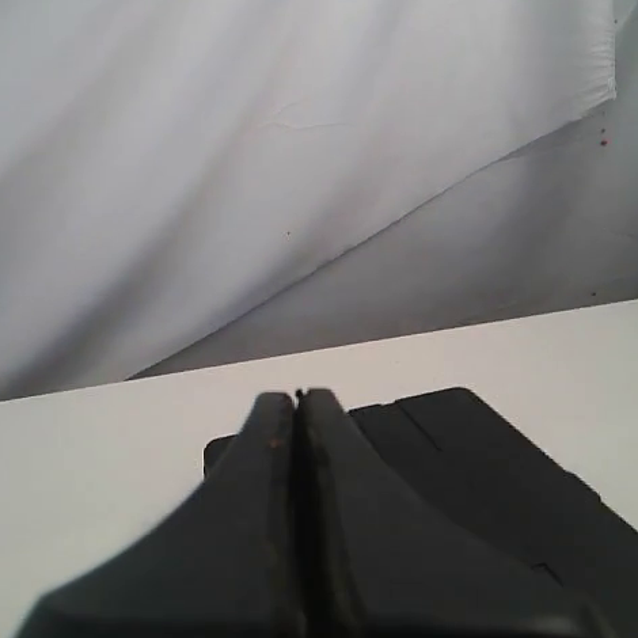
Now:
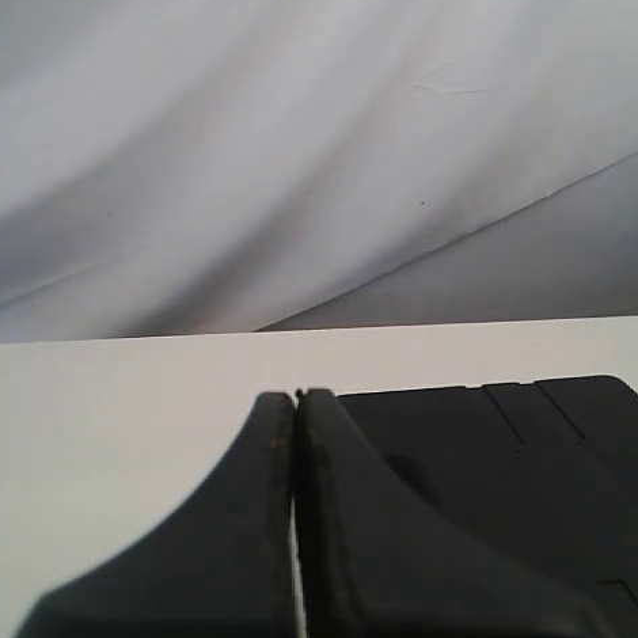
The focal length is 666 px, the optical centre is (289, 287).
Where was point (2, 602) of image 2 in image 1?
out of view
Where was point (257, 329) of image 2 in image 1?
[131, 376]
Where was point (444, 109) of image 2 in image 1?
[298, 143]
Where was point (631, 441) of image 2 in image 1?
[481, 449]
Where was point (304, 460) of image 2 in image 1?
on the gripper
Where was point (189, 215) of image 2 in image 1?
[52, 265]
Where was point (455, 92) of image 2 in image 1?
[306, 127]
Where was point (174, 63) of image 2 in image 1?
[20, 112]
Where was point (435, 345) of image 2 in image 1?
[308, 373]
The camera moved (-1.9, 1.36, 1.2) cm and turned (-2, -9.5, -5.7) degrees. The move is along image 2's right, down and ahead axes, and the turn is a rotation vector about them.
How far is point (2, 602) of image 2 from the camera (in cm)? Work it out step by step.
In image 1: out of view, so can't triangulate
Depth by eye ≈ 39.2 cm
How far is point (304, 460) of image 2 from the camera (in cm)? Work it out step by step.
In image 1: it moves with the camera, so can't triangulate
Depth by eye ≈ 10.5 cm
